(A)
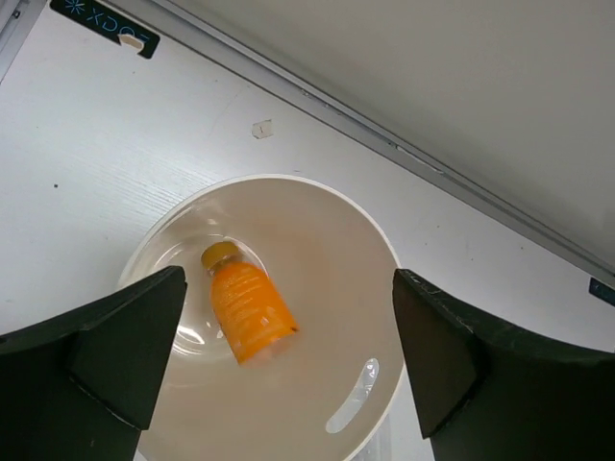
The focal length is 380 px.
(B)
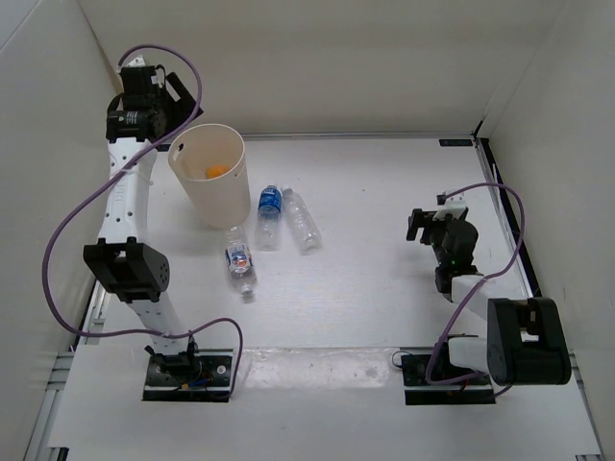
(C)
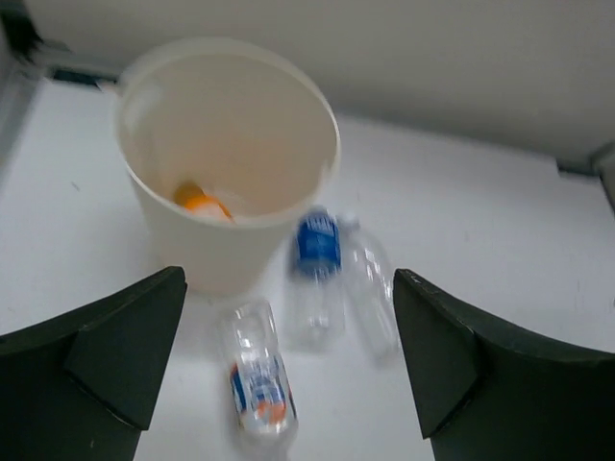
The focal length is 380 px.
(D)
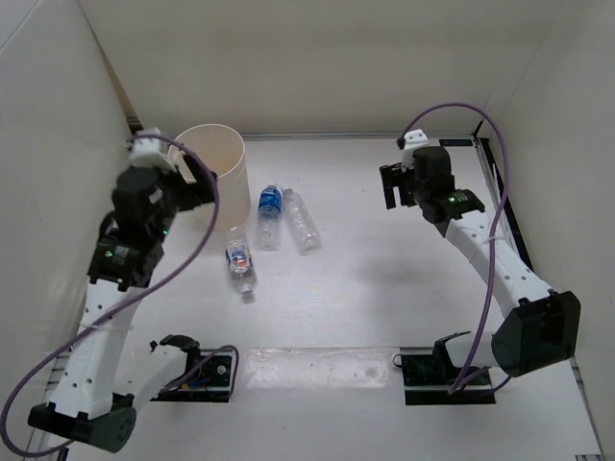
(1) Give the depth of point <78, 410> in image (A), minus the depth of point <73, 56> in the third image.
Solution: -0.490 m
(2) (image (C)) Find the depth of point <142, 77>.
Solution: 0.331 m
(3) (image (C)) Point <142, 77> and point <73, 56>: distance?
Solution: 0.346 m
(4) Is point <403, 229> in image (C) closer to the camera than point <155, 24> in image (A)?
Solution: nope
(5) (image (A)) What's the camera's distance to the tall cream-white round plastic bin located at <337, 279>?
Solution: 0.311 m
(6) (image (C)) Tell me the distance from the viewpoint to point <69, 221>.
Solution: 0.473 m
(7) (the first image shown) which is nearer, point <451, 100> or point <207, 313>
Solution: point <207, 313>
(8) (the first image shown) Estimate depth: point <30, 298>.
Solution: 0.380 m
